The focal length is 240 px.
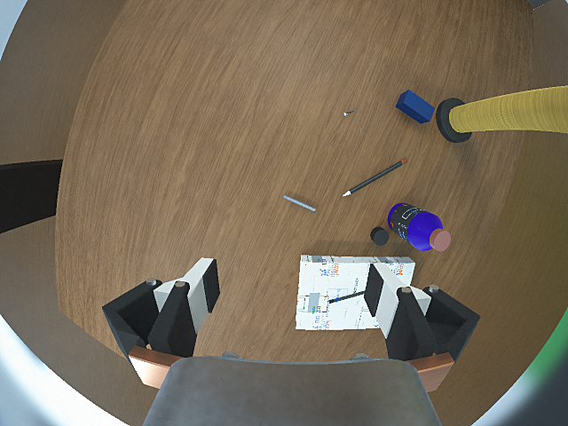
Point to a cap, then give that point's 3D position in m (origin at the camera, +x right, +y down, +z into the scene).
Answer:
[379, 236], at (0.170, 0.042, 0.406)

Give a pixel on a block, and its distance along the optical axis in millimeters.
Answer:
(414,106), 344 millimeters

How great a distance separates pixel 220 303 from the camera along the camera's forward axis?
0.467 m

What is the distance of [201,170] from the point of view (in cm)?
41.2

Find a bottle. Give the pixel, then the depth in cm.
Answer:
(418, 227), 31.4 cm

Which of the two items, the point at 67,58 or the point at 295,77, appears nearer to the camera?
the point at 295,77

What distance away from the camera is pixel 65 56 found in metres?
1.158

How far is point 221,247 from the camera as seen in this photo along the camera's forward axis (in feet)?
1.446

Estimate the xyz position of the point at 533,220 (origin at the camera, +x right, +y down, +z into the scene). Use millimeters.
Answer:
(2269, 69, 1343)

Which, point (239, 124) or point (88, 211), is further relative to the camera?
point (88, 211)

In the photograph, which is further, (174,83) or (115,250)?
(115,250)

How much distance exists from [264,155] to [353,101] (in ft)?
0.604

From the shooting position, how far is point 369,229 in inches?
16.76

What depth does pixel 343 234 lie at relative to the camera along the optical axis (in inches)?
16.90

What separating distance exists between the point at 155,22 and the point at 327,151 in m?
0.461

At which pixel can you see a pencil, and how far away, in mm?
[346,296], 417 mm

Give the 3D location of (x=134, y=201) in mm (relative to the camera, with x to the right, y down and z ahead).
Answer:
(-306, -24, 428)

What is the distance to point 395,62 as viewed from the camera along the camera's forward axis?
35.8cm

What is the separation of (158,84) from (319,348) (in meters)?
0.655

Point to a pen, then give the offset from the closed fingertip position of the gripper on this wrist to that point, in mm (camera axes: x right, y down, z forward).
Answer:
(376, 177), offset (158, -100, 271)

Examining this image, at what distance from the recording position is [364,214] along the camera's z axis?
420mm

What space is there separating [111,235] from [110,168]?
0.151 meters
